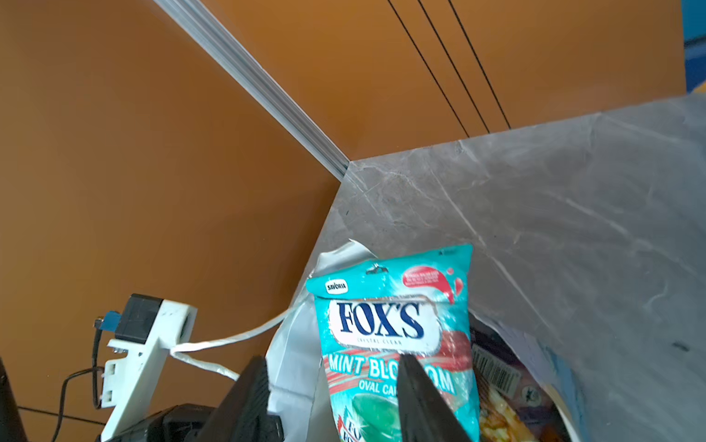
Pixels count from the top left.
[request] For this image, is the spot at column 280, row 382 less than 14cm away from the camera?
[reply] no
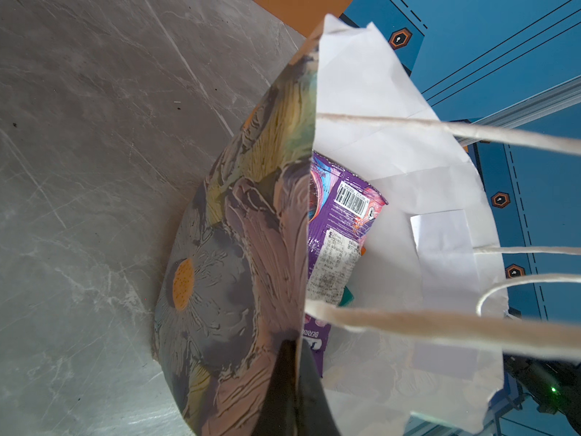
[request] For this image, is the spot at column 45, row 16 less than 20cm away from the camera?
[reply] no
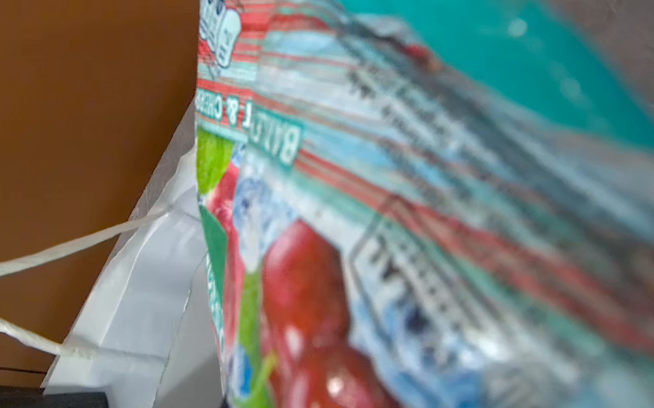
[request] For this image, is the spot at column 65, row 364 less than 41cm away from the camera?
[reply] yes
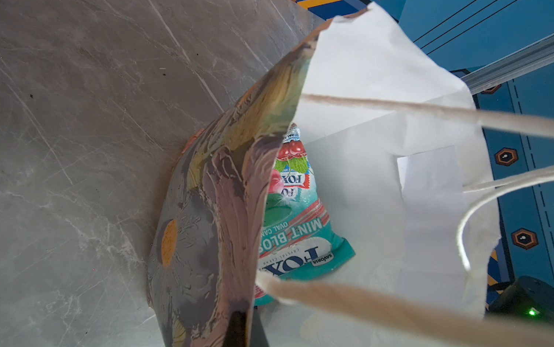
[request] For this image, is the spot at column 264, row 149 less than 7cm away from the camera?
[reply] no
